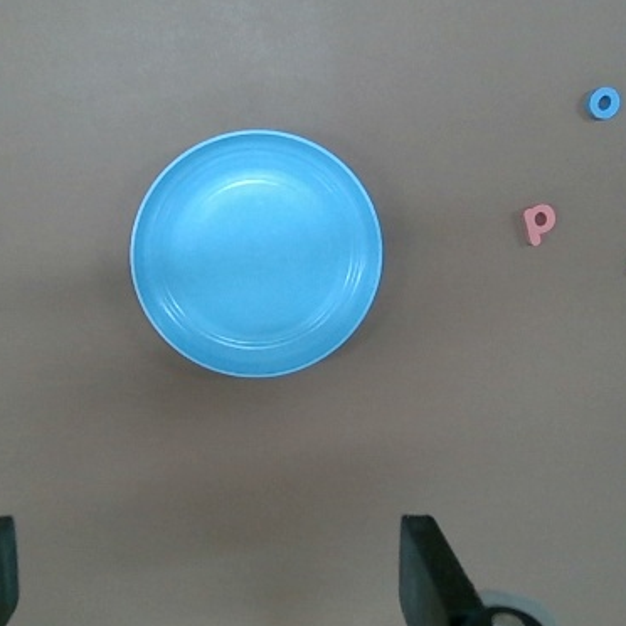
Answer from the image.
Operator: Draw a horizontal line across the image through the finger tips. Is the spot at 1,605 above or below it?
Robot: The spot at 1,605 appears below the finger tips in the image.
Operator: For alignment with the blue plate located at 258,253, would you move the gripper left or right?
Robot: Easy: right.
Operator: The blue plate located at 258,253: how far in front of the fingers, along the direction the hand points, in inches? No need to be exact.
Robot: 15 in forward.
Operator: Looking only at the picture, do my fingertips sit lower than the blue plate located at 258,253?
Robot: Yes.
